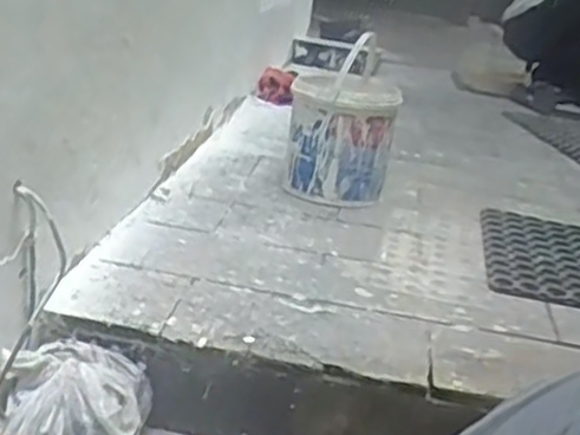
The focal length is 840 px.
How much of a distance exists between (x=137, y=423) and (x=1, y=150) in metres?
0.309

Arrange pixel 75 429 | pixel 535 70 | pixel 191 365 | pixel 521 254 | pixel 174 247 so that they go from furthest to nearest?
1. pixel 535 70
2. pixel 521 254
3. pixel 174 247
4. pixel 191 365
5. pixel 75 429

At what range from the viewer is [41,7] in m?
0.810

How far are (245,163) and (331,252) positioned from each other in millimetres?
489

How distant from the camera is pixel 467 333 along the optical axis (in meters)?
1.029

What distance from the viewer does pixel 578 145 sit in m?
2.079

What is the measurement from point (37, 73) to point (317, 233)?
1.877ft

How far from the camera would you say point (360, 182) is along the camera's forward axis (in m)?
1.440

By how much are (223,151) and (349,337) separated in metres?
0.797

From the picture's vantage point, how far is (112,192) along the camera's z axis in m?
1.175

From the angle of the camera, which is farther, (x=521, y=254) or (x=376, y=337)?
(x=521, y=254)

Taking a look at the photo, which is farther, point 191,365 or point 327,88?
point 327,88

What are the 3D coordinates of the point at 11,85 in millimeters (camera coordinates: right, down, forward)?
(-262, -124, 789)

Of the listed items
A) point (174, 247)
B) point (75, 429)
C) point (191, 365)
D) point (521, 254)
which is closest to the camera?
point (75, 429)

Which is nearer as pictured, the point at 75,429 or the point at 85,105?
the point at 75,429

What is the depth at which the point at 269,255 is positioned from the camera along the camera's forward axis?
1.197 m

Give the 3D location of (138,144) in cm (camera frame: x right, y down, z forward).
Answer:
(-23.2, -11.1, 128.6)

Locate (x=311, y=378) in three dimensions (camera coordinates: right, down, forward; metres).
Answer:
(0.024, 0.179, 0.925)

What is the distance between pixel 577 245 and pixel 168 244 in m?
0.695

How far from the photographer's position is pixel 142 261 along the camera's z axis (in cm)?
110.8

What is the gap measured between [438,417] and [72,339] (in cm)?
41.8

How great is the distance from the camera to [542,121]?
2.394m

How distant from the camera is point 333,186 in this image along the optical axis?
1.439 meters
